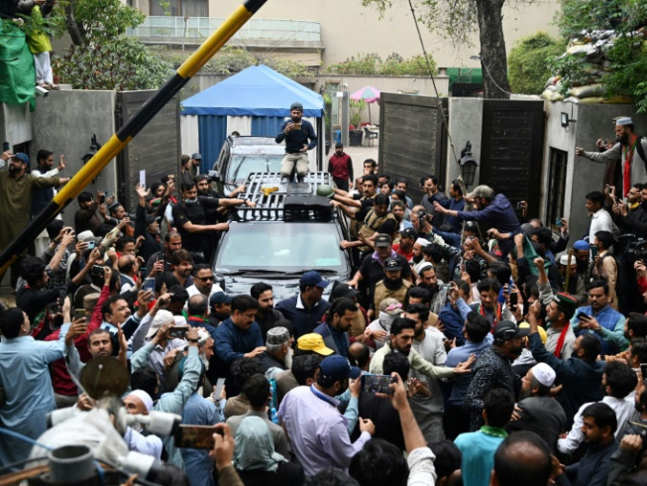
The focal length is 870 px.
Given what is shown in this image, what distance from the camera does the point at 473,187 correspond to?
1540 cm

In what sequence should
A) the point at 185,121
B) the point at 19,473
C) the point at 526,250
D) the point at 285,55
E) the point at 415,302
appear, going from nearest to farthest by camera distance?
1. the point at 19,473
2. the point at 415,302
3. the point at 526,250
4. the point at 185,121
5. the point at 285,55

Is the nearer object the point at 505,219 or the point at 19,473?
the point at 19,473

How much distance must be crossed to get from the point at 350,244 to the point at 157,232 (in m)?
2.52

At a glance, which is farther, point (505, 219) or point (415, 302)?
point (505, 219)

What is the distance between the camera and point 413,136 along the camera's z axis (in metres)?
16.5

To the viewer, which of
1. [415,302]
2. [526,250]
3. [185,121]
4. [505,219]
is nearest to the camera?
[415,302]

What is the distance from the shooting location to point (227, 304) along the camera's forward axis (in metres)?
7.81

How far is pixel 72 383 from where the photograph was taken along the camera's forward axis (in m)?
6.74

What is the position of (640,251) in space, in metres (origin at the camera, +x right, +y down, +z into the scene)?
(3.12, 0.08, 8.53)

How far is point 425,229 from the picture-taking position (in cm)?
1048

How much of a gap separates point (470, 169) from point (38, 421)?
1040 centimetres

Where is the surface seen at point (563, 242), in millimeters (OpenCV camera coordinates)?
(2973, -6, 10746)

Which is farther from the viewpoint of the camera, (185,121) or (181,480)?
(185,121)

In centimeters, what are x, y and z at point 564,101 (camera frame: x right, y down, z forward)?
(398, -234, 1434)

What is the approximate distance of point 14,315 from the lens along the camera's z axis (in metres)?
6.06

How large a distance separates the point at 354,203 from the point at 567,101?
4.69 meters

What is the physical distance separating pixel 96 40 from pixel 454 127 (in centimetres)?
794

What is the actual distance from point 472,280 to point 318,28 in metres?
35.7

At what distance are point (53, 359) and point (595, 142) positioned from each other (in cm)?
992

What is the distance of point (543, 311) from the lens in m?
8.04

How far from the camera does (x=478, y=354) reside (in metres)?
6.65

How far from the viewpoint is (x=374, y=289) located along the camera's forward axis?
9401mm
